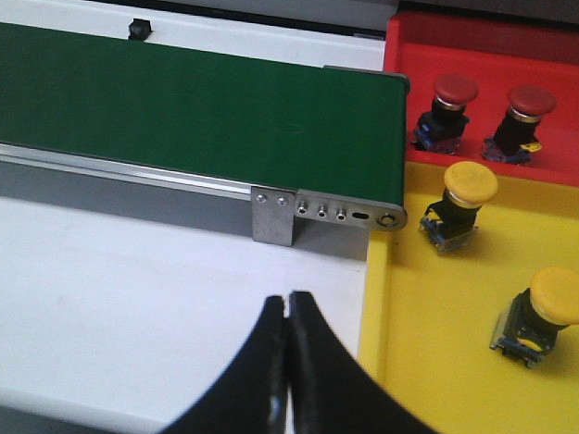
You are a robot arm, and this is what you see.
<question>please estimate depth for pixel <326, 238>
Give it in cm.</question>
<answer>38.6</answer>
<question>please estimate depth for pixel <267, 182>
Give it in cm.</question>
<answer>32.8</answer>
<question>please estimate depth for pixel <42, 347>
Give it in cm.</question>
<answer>32.3</answer>
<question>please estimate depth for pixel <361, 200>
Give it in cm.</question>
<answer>32.1</answer>
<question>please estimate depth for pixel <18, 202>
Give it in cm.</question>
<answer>40.0</answer>
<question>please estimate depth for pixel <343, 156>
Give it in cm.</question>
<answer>34.6</answer>
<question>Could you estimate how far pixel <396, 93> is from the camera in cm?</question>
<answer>39.3</answer>
